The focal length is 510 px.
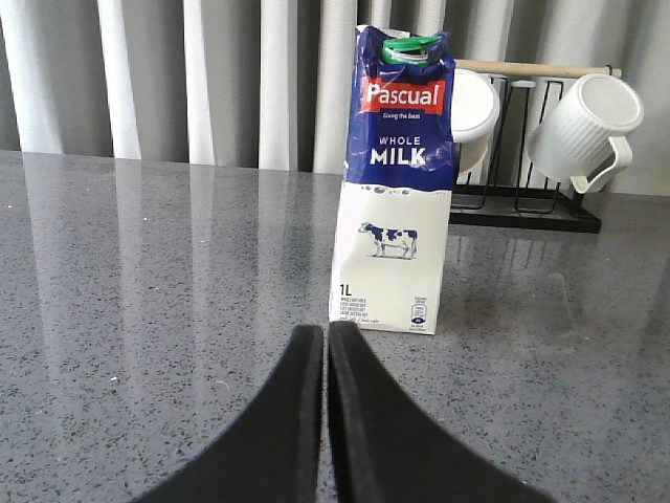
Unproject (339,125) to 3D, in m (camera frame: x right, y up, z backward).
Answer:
(0.006, 0.152, -0.756)

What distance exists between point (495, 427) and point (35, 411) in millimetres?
248

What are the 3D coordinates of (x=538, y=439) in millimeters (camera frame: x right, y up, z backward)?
(108, -112, -275)

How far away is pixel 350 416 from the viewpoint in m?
0.077

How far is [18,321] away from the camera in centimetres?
35.6

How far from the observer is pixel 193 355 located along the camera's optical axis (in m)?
0.328

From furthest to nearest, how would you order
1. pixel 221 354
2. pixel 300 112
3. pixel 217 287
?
pixel 300 112
pixel 217 287
pixel 221 354

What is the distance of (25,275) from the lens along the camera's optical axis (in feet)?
1.379

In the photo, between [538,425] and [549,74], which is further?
[549,74]

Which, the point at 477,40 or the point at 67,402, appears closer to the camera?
the point at 67,402

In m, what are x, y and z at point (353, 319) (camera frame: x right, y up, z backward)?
(0.013, -0.064, -0.362)

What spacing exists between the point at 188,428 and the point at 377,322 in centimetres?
14.5

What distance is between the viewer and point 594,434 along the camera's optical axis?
281 millimetres

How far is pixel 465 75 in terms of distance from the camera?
0.541 metres

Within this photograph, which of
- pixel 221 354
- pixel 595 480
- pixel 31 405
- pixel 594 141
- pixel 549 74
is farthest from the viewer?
pixel 549 74

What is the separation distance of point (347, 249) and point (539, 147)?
34.9 cm

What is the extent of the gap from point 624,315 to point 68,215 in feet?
1.761

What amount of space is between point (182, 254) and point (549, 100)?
1.539 feet

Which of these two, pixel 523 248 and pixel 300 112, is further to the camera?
pixel 300 112

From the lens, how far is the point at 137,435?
26.4 cm

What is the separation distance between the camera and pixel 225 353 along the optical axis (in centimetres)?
33.1

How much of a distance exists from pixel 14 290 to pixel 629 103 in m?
0.590

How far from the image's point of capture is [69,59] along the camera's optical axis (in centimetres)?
76.3
